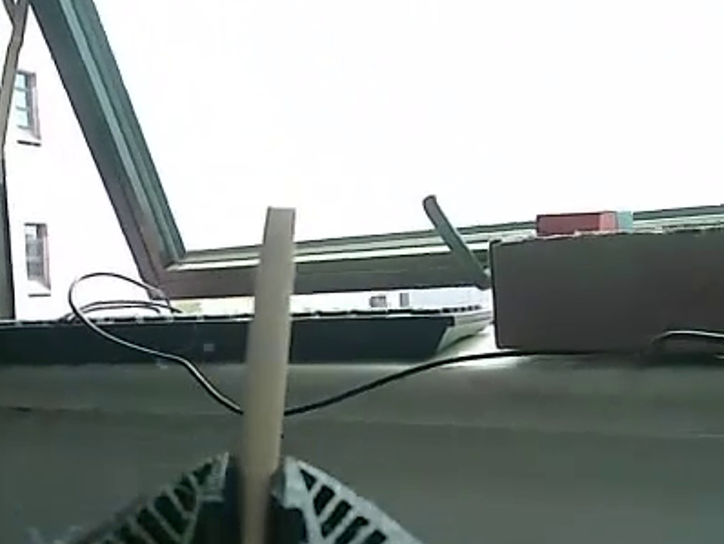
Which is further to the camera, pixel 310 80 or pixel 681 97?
pixel 310 80

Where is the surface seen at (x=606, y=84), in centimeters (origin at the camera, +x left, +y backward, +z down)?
(-20.0, -70.3, -15.3)

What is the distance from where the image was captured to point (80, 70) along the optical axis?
848 millimetres

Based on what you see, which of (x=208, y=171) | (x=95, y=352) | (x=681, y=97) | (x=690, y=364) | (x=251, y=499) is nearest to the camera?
(x=251, y=499)

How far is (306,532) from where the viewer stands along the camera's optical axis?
109 mm

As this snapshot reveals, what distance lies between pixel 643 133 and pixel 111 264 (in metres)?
0.56

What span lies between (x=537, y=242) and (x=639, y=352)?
0.06 meters

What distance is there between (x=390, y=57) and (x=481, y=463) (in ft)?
1.53

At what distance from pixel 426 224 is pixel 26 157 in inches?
15.99

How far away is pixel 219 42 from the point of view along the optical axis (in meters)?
0.82

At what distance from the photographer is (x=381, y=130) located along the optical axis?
784mm

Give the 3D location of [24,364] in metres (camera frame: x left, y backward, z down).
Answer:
(0.203, -0.478, 0.055)

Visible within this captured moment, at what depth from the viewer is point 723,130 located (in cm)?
68.2

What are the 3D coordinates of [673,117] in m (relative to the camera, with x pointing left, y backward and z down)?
(-0.250, -0.692, -0.124)

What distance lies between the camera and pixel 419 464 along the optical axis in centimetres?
41.2

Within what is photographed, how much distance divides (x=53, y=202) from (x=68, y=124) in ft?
0.29

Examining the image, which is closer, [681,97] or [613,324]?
[613,324]

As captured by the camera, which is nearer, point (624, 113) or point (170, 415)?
point (170, 415)

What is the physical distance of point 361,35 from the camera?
76.7cm

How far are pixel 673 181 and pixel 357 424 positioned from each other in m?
0.41

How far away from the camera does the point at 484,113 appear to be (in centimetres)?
74.5

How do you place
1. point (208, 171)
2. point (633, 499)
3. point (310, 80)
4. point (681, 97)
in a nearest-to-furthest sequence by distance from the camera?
point (633, 499) → point (681, 97) → point (310, 80) → point (208, 171)

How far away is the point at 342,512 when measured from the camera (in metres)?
0.11
